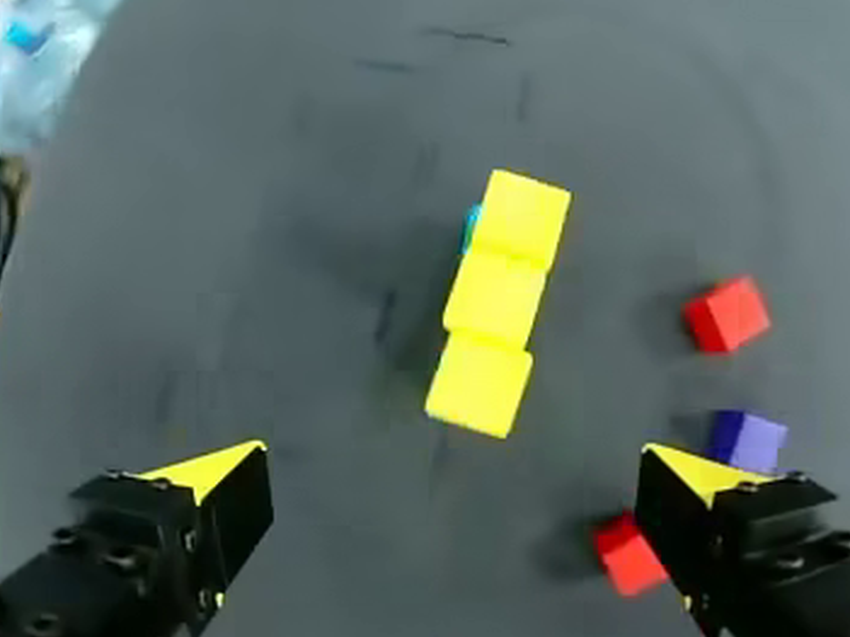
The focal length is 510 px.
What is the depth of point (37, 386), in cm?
25.9
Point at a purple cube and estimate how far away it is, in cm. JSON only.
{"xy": [744, 442], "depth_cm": 21.8}
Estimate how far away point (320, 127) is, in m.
0.289
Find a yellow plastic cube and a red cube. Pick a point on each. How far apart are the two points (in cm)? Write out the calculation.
Yellow plastic cube: at (495, 296), depth ≈ 17.7 cm
Red cube: at (727, 316), depth ≈ 23.2 cm
Offset across the image ≈ 12.6 cm
Depth offset = 23.2 - 17.7 = 5.5 cm
Distance = √(offset across the image² + depth offset²) = √(12.6² + 5.5²) = 13.7 cm
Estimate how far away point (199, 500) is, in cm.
7.3
